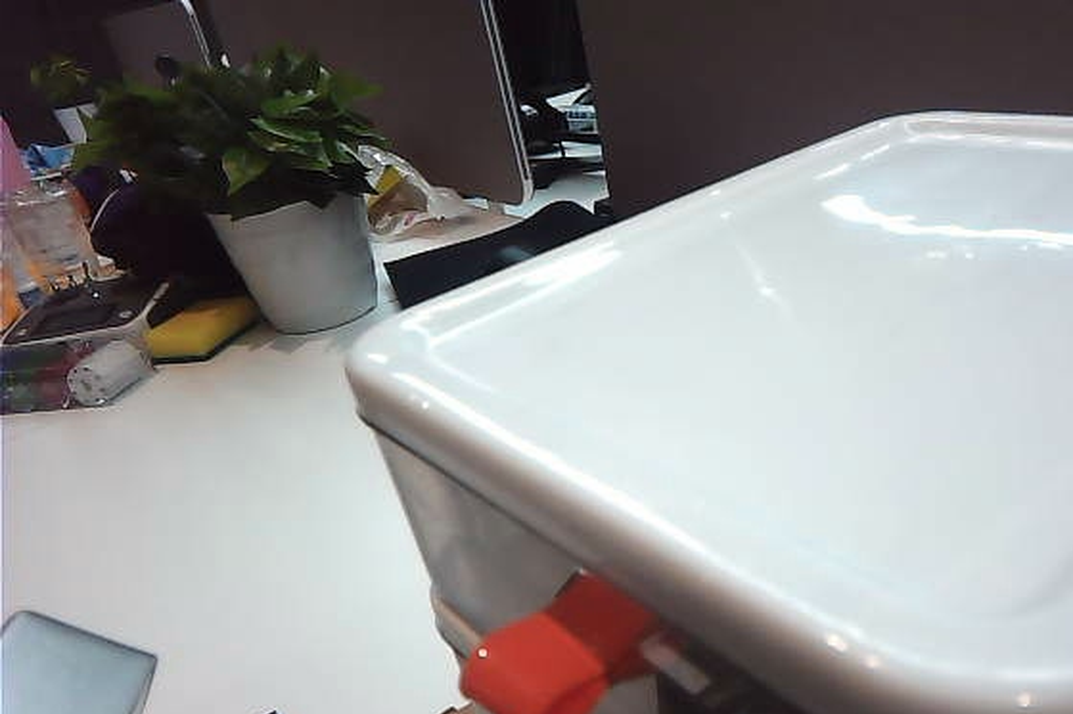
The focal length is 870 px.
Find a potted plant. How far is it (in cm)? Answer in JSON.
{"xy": [253, 144], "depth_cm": 75.5}
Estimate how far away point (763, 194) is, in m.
0.179
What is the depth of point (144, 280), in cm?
99.9
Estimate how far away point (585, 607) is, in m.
0.111
